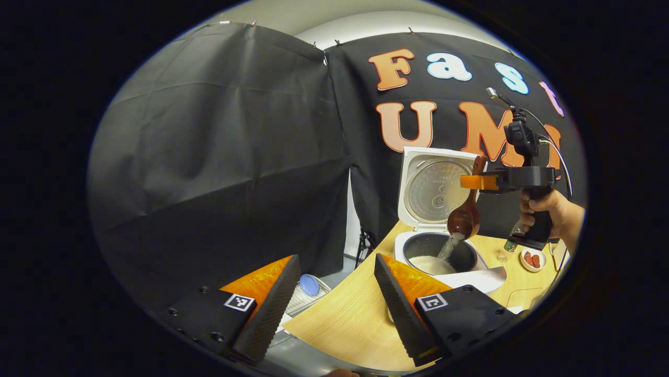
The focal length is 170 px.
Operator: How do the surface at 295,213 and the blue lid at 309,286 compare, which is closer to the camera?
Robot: surface at 295,213
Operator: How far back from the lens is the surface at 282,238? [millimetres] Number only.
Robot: 704
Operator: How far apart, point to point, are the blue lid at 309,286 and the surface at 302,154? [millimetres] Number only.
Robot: 1015
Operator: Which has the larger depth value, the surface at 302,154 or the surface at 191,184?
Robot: surface at 302,154
